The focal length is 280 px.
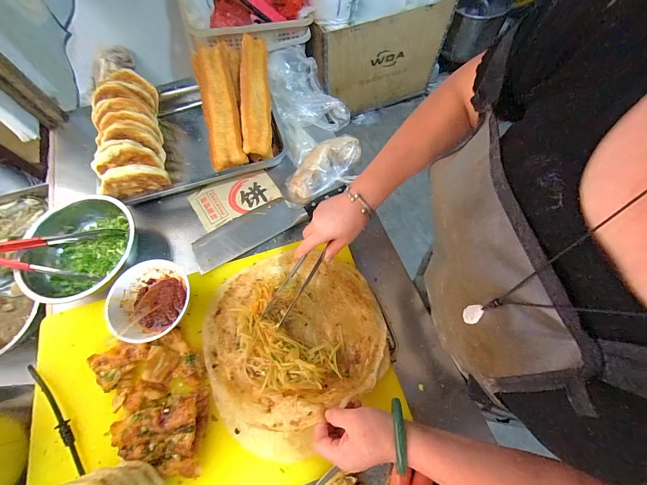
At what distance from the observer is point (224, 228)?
21.93 inches

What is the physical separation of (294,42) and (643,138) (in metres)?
1.40

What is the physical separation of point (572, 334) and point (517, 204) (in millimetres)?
92

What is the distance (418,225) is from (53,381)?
140.7 centimetres

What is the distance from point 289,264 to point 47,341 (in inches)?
16.37

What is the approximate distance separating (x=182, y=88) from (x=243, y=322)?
1.878 ft

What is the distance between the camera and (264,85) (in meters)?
0.63

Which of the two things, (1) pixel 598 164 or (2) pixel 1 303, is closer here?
(1) pixel 598 164

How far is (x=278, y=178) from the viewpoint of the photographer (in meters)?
0.62

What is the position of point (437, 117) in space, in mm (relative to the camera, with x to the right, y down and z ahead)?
(149, -164, 366)

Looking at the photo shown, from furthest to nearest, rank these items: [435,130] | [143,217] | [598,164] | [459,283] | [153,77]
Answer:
[153,77]
[143,217]
[435,130]
[459,283]
[598,164]

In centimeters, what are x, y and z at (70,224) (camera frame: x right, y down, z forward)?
(-47.7, -3.4, 52.5)

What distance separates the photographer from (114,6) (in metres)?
1.15

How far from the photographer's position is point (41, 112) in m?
0.64

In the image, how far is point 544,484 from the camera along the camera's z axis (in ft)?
0.84

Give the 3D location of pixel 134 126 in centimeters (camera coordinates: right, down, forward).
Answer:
(-37.5, -23.1, 55.4)

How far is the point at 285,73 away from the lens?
0.69 meters

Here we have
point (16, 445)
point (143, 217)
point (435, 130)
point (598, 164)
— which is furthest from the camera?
point (143, 217)

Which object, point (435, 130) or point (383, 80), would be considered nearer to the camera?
point (435, 130)

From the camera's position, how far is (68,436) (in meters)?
0.41

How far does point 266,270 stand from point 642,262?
1.488 ft

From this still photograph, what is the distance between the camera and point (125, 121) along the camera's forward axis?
549 millimetres

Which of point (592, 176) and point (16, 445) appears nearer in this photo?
point (592, 176)
